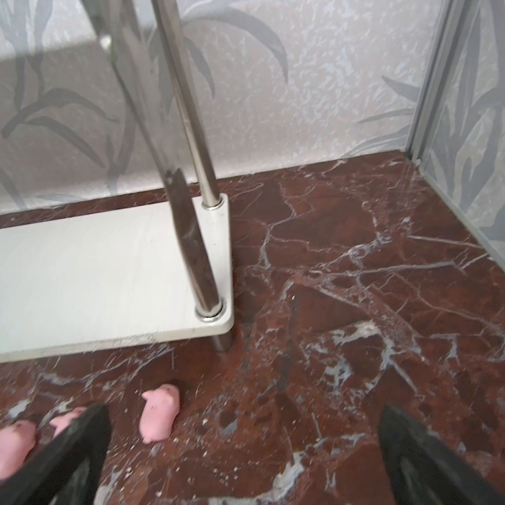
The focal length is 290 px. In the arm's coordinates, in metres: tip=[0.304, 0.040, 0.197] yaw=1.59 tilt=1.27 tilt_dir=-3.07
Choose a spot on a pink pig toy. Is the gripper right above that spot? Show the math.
Pink pig toy: at (14, 440)
Spot straight below the gripper: (276, 502)
Offset right in the image ~ -0.236 m
Offset up in the image ~ 0.046 m
Image right, in the arm's axes = (cos(yaw), sin(yaw)) = (cos(1.59), sin(1.59)) = (-0.019, 1.000)
Image up, in the arm's axes = (-sin(yaw), cos(yaw)) = (-1.000, -0.019)
Move = offset right * image right + offset up * image up = -0.236 * (-0.019, 1.000) + 0.046 * (-1.000, -0.019) = (-0.042, -0.237) m
Target = tip + move = (0.304, 0.040) + (-0.042, -0.237) = (0.262, -0.197) m
Distance to move = sqrt((-0.042)**2 + (-0.237)**2) = 0.241 m
Lined up (within 0.02 m)? 0.241 >= 0.02, so no
